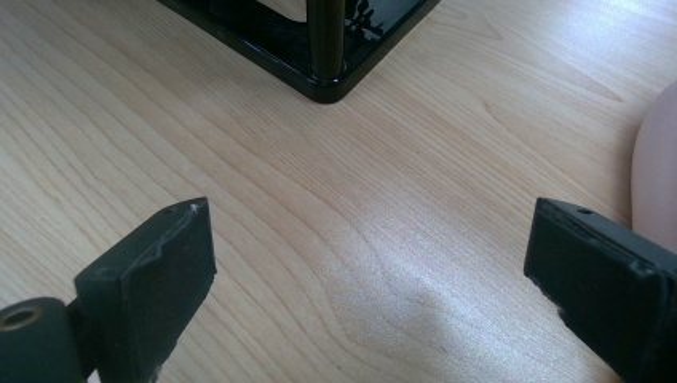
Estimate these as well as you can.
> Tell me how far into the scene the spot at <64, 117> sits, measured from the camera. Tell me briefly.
17.7cm or so.
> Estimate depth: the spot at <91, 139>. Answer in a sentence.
The camera is 17.1cm from the spot at <91, 139>.
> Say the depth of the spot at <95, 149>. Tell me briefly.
Close to 16.9cm.
